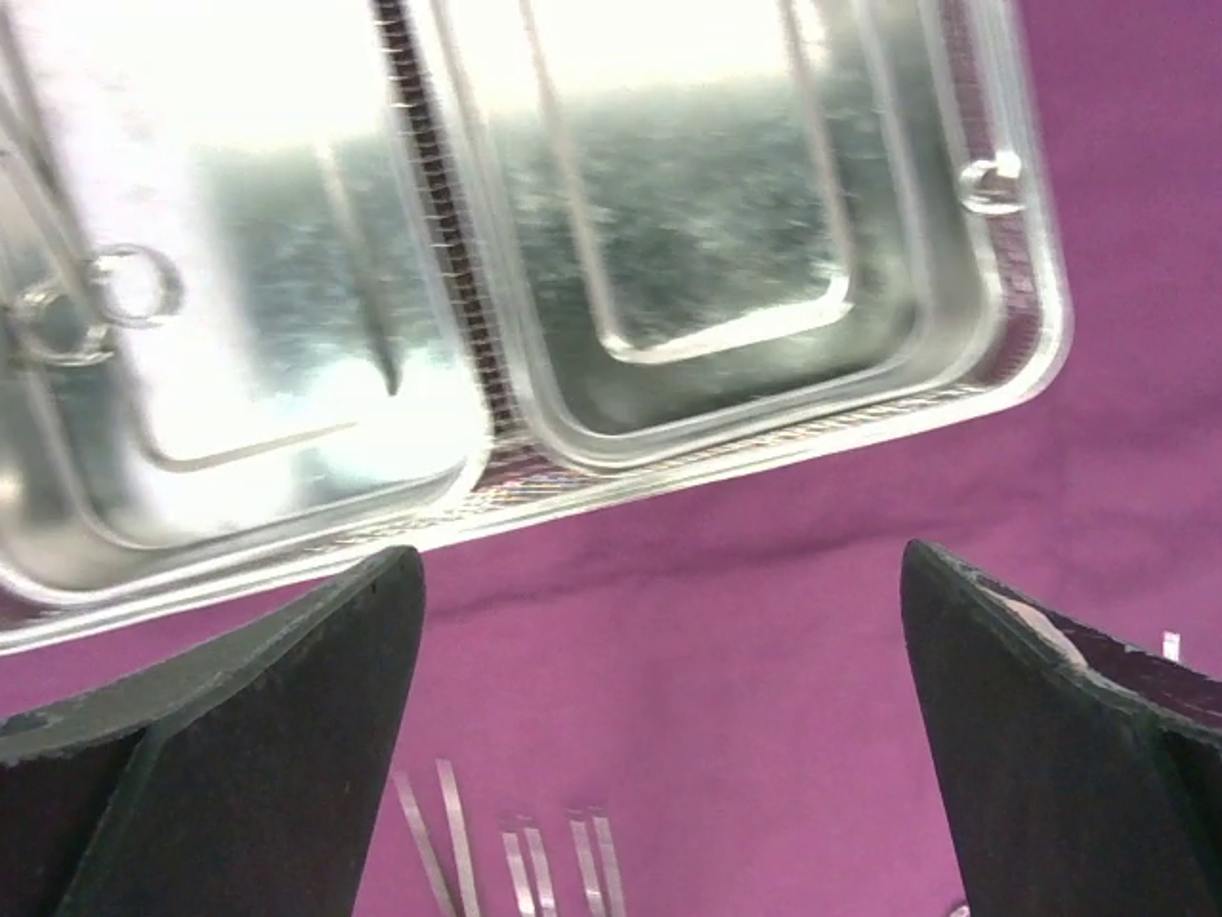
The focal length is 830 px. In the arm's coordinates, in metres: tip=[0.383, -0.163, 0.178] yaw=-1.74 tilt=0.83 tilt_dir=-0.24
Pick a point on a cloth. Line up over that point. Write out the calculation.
Cloth: pixel (1215, 491)
Where the gripper would land: (637, 504)
Error right in the image ≈ 0.235 m
Error up in the image ≈ -0.004 m
Image right, in the arm's axes = (cos(yaw), sin(yaw)) = (cos(-1.74), sin(-1.74)) = (-0.168, -0.986)
Image up, in the arm's axes = (-sin(yaw), cos(yaw)) = (0.986, -0.168)
Move = error right · image right + error up · image up = 0.235 · (-0.168, -0.986) + (-0.004) · (0.986, -0.168) = (-0.043, -0.231) m
New position = tip + move = (0.383, -0.163) + (-0.043, -0.231) = (0.340, -0.394) m
Distance to move = √((-0.043)² + (-0.231)²) = 0.235 m
Lined up before the move (within 0.02 m)? 0.235 ≥ 0.02, so no
